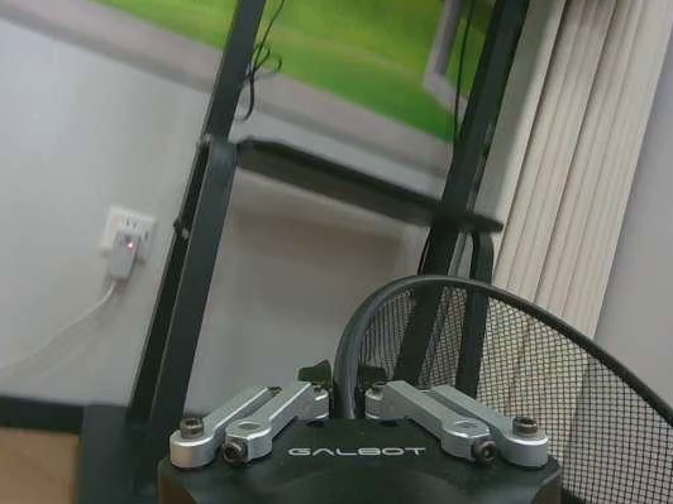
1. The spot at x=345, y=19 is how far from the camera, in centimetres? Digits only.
103.1
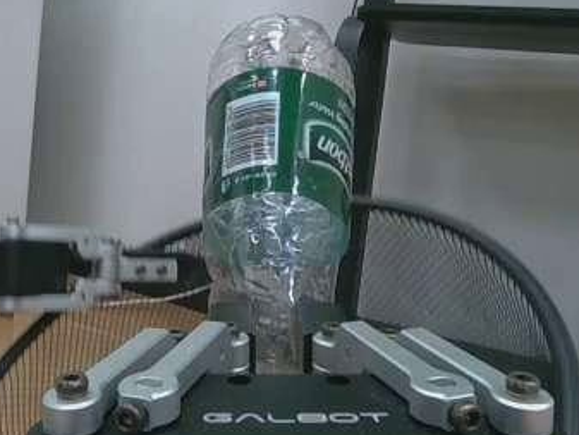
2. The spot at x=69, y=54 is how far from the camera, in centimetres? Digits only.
147.4
